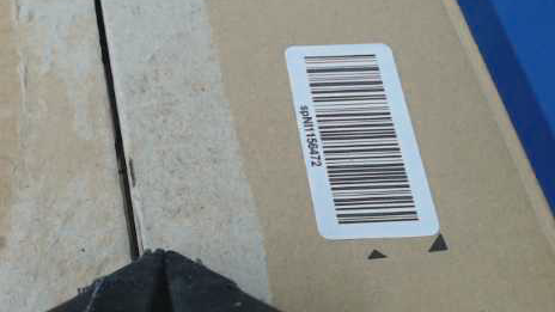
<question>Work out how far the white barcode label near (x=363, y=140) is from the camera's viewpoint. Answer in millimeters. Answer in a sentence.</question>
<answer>The distance between the lens and the white barcode label near (x=363, y=140) is 180 mm.</answer>
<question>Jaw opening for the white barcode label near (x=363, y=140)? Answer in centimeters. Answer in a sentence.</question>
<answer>The white barcode label near (x=363, y=140) has a width of 3 cm.</answer>
